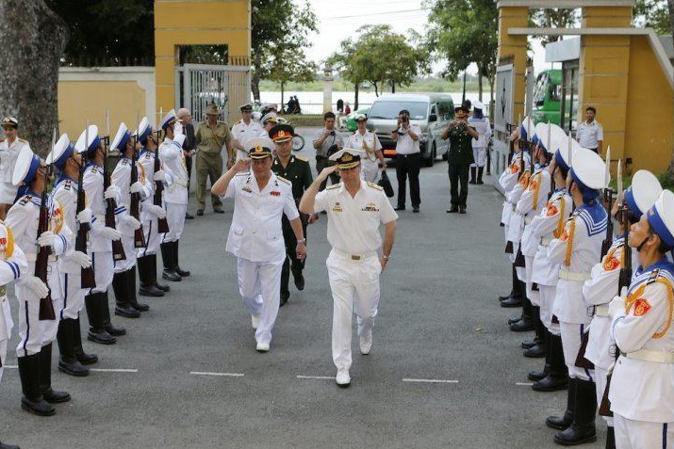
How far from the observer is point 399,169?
1655 centimetres

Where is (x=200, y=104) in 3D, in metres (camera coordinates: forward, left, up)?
(18.25, 2.62, 2.29)

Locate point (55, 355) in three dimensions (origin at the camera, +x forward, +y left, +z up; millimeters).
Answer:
(8199, 2429, -1129)

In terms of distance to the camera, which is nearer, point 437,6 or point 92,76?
point 92,76

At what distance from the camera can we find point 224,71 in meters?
18.5

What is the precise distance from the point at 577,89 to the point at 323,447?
55.0 ft

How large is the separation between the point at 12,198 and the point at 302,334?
5.39 meters

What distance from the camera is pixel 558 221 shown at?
7.16 meters

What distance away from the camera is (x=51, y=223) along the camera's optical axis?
6841 millimetres

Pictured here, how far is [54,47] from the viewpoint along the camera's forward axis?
17320 mm

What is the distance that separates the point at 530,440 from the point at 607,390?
1.30 metres

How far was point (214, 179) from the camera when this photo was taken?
16.7 metres

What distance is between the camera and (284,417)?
267 inches

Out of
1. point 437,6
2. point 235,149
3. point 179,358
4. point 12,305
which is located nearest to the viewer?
point 179,358

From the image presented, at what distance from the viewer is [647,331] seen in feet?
15.7

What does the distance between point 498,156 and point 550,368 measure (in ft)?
44.9

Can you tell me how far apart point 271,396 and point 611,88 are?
50.0ft

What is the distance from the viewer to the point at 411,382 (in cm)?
760

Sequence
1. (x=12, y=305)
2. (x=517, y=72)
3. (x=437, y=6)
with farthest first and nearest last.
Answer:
(x=437, y=6)
(x=517, y=72)
(x=12, y=305)

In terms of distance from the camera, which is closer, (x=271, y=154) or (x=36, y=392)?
(x=36, y=392)

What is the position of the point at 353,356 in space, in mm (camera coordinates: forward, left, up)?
(8341, -149, -1156)

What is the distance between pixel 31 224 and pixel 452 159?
35.1 feet

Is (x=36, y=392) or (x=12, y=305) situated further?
(x=12, y=305)
